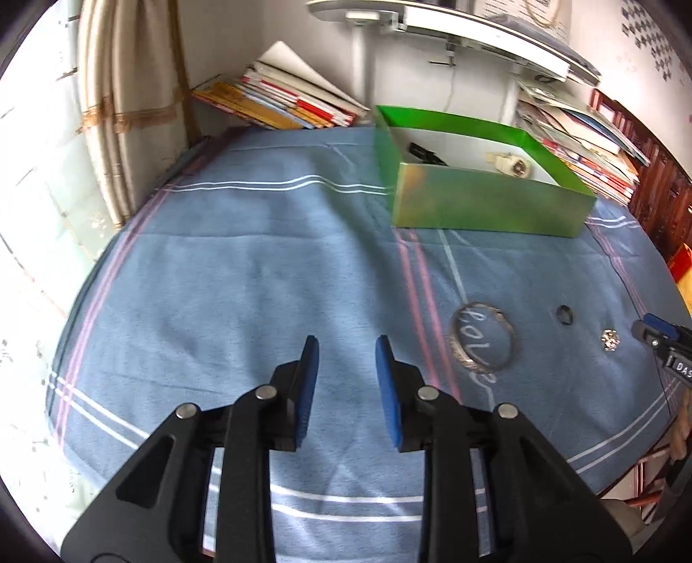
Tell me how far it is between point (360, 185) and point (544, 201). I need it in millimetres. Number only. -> 220
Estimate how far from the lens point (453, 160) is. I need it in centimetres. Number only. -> 38.2
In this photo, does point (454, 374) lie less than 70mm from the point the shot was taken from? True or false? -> false
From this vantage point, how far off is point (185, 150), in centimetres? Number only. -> 35.4
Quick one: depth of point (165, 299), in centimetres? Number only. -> 20.0
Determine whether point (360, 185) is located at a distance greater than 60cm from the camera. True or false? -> false
